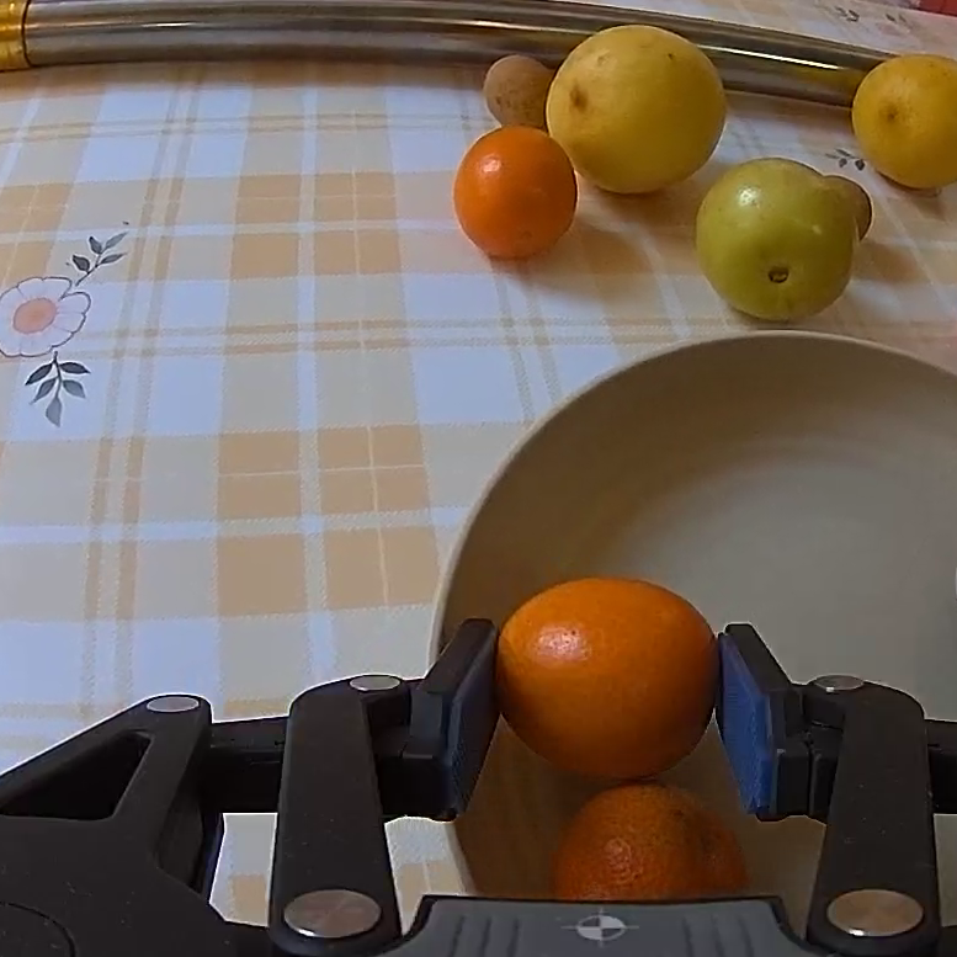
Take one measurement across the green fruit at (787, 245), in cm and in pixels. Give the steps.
Physical span ≈ 4.7 cm
Opposite edges: (695, 215), (852, 266)
Apparent span = √((852 - 695)² + (266 - 215)²) = 165 px
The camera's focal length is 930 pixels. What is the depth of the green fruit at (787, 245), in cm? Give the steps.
Depth = focal length · physical span / apparent span = 930 · 4.7 / 165 = 26.5 cm
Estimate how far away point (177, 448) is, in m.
0.204
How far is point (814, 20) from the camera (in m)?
0.455
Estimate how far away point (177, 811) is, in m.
0.074
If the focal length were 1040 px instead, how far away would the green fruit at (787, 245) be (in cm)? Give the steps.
Depth = focal length · physical span / apparent span = 1040 · 4.7 / 165 = 29.6 cm
